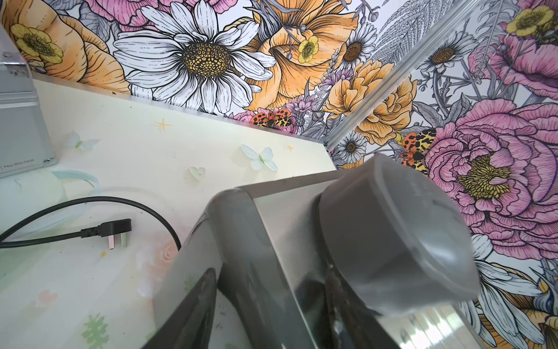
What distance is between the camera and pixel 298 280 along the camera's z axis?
9.2 centimetres

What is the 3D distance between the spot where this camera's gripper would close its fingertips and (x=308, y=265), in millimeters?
19

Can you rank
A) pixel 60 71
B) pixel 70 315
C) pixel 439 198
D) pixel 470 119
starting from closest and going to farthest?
pixel 439 198
pixel 70 315
pixel 60 71
pixel 470 119

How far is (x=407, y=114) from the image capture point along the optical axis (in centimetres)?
63.5

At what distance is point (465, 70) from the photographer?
0.53 metres

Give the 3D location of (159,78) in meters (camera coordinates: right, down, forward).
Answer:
(-0.265, -0.197, 0.458)

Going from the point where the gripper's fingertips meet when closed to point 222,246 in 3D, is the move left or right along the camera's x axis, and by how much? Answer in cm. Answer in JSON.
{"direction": "left", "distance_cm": 2.4}

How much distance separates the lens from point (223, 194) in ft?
0.35

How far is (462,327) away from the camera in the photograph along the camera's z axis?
0.14 meters

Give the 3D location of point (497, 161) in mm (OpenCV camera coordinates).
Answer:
(538, -17, 469)

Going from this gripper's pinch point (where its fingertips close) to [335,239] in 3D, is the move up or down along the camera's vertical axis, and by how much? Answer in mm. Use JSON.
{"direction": "up", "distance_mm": 17}

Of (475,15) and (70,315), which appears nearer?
(70,315)

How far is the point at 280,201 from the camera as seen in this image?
0.12 metres

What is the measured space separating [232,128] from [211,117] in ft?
0.21

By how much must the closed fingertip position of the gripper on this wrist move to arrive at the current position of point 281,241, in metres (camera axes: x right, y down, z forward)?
(0.004, -0.016, 0.004)

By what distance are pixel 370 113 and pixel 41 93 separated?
2.885 feet

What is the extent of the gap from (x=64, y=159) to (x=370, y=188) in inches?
17.11

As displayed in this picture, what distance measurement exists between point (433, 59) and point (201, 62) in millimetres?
670

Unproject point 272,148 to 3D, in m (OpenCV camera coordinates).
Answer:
(-0.001, -0.061, 0.621)

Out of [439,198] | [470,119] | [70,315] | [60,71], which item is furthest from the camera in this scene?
[470,119]

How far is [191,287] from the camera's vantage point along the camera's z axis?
137 mm

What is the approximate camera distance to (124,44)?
38.5 centimetres

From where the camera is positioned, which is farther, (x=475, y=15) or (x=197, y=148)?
(x=475, y=15)

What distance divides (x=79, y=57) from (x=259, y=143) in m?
0.42

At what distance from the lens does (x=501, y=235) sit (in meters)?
0.46

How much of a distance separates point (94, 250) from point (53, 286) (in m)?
0.05

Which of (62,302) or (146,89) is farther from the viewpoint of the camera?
(146,89)
